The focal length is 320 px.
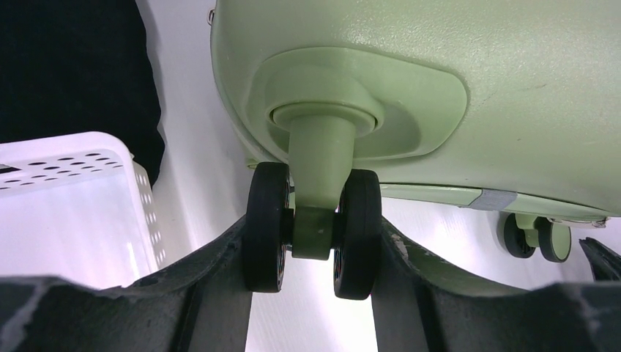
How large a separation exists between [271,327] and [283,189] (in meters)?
0.06

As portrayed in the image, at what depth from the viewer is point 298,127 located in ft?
0.39

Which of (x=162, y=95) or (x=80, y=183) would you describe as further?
(x=162, y=95)

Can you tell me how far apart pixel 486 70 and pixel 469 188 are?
0.12 metres

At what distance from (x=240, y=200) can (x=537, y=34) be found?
250 mm

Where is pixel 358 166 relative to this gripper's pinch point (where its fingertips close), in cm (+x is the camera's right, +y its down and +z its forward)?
(2.5, -2.4, 2.1)

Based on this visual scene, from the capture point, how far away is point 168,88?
0.29 meters

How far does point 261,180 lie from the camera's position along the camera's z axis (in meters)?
0.12

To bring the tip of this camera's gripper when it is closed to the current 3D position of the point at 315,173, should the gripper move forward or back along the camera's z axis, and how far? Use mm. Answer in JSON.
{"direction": "back", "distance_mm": 32}

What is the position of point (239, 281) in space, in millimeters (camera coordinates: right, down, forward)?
(-17, 23, 71)

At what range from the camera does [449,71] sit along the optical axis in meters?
0.11

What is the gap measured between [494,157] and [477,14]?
80 mm

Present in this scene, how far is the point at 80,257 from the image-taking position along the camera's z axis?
9.86 inches

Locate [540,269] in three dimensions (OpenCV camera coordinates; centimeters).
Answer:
(28.1, 11.5, 39.2)

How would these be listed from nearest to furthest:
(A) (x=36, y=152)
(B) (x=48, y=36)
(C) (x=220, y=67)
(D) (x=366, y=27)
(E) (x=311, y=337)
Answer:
1. (D) (x=366, y=27)
2. (C) (x=220, y=67)
3. (A) (x=36, y=152)
4. (B) (x=48, y=36)
5. (E) (x=311, y=337)

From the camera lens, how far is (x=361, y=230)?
0.357ft

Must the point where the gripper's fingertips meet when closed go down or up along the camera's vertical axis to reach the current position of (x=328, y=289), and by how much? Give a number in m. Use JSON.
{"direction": "down", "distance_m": 0.092}

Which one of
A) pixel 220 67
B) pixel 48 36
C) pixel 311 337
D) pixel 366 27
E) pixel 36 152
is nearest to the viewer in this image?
pixel 366 27

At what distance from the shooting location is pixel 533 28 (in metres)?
0.10

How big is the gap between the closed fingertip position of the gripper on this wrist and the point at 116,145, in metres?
0.13

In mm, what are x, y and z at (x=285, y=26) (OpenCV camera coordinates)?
(-10, -51, 106)

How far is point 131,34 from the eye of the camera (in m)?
0.26

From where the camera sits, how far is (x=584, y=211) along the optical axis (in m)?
0.25

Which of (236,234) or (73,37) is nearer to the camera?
(236,234)

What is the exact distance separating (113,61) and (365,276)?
27.9 centimetres

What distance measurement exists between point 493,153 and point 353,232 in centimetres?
9.1
